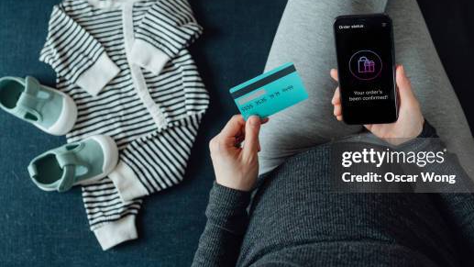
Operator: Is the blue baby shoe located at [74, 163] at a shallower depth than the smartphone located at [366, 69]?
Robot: No.
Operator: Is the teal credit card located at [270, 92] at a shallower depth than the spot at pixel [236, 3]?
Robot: Yes.
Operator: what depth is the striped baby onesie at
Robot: Estimated at 1.132 m.
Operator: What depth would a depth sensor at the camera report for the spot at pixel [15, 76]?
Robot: It's roughly 1.141 m from the lens.
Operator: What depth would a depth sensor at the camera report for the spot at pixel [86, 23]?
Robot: Its depth is about 1.159 m.
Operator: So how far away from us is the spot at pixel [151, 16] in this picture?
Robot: It's roughly 1.145 m from the lens.
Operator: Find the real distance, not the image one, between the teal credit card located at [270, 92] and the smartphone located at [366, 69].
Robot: Around 0.122 m.
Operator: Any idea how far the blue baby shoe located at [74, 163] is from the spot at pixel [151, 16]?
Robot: Somewhere around 0.251 m.
